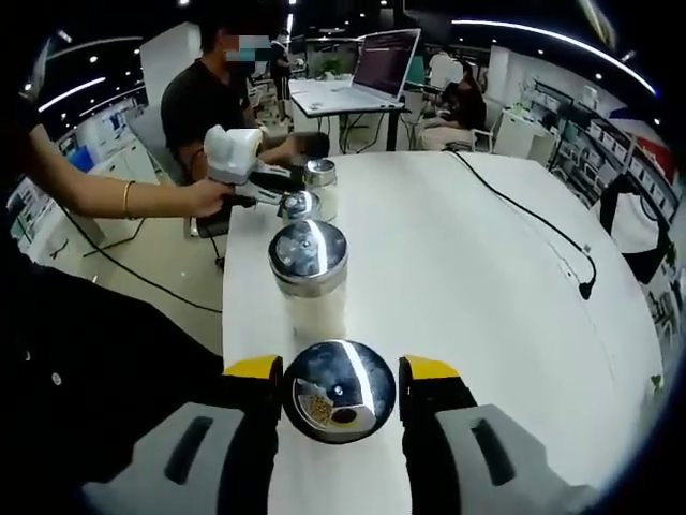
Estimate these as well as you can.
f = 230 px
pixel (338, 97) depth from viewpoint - 57.0 cm
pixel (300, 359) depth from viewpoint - 10.0 cm
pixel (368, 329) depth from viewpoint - 23.7 cm
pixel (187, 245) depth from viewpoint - 136.0 cm
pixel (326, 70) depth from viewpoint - 218.1 cm
